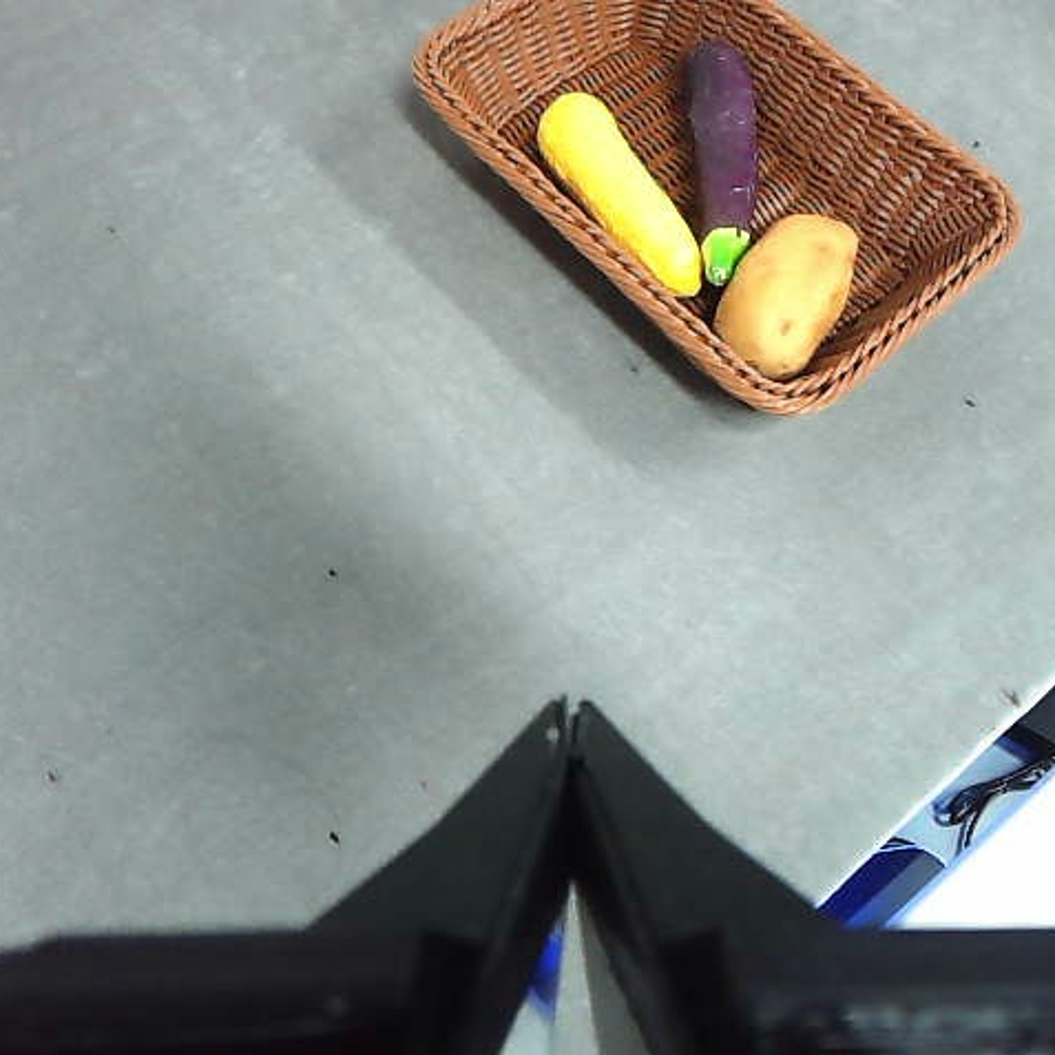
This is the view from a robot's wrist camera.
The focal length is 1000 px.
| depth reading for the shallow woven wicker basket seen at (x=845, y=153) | 56.8 cm |
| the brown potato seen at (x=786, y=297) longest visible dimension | 8.6 cm |
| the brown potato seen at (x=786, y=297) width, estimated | 5.6 cm |
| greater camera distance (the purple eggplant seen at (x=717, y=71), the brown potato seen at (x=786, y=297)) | The purple eggplant |
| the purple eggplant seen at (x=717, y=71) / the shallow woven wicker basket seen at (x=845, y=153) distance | 8.6 cm |
